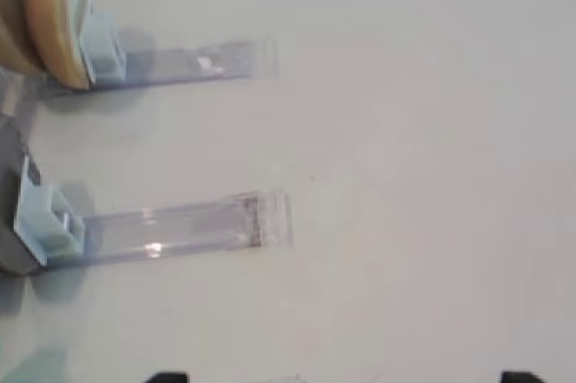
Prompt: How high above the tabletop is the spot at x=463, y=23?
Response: 0.0 centimeters

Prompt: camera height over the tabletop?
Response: 31.0 centimeters

